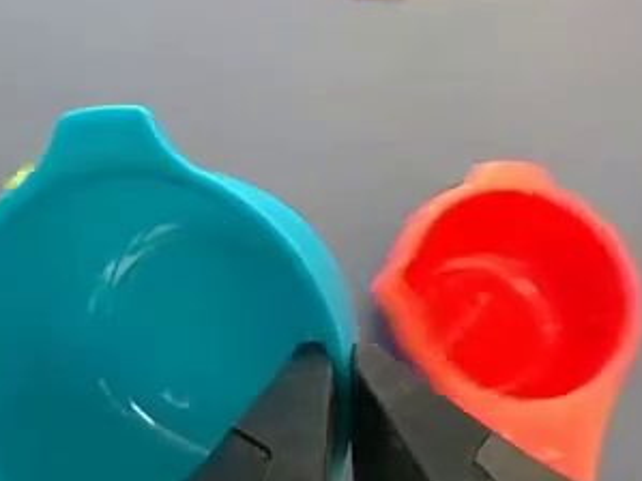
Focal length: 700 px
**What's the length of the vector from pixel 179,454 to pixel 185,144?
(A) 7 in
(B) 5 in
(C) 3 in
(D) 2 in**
A

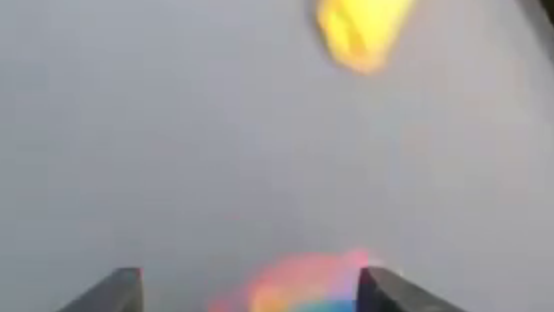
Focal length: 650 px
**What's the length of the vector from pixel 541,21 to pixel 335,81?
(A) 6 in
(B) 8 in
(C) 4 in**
A

